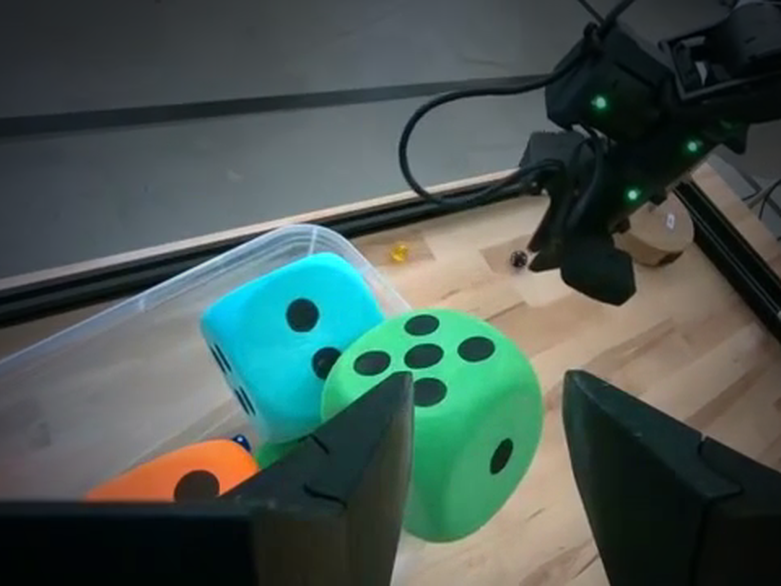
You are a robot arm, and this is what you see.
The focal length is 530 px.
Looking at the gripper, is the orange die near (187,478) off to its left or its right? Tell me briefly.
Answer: Confirmed: left.
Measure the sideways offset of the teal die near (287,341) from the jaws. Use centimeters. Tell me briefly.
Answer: It's 9 centimetres to the left.
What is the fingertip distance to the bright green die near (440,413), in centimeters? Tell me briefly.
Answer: About 10 centimetres.
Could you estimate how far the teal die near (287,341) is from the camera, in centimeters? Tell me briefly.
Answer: Maybe 26 centimetres.
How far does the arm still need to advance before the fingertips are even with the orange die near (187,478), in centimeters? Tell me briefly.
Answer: Looks like 8 centimetres.
